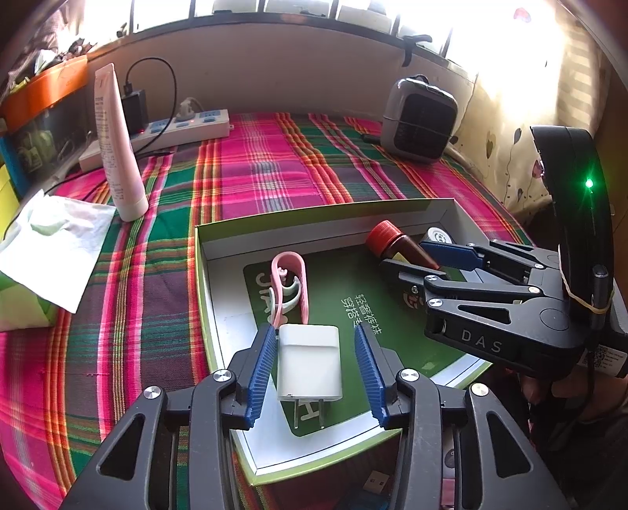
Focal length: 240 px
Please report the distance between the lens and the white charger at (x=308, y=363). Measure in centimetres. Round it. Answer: 11 centimetres
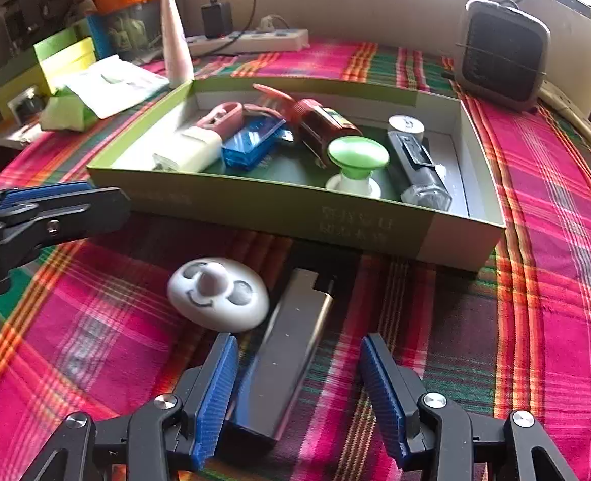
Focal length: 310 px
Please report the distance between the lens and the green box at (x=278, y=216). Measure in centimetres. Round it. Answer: 15 centimetres
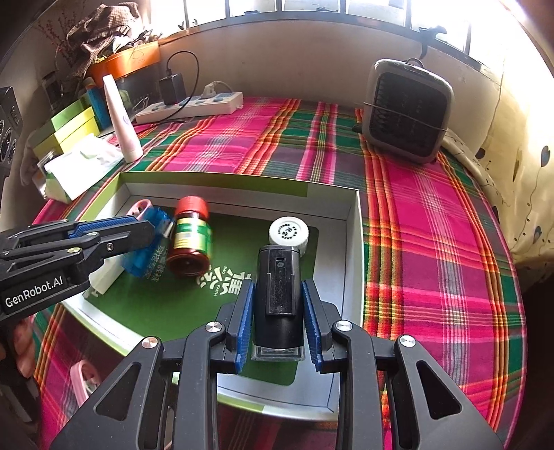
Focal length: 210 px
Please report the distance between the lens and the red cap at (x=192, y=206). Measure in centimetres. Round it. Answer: 14 centimetres
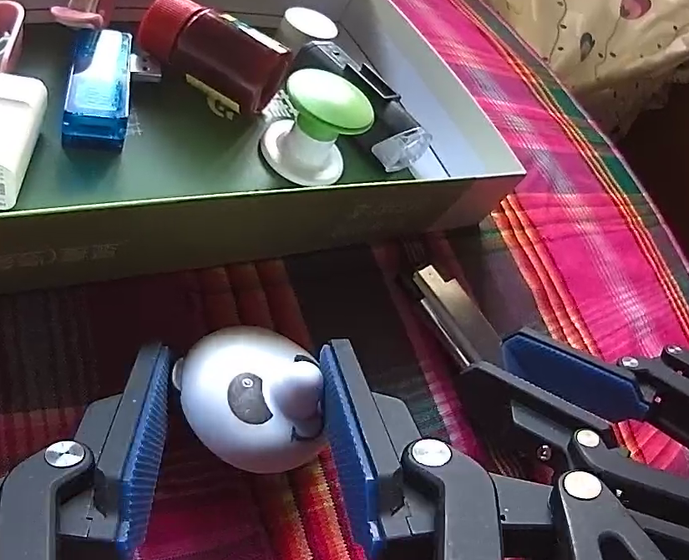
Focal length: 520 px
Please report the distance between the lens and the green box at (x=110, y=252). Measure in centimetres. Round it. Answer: 12 centimetres
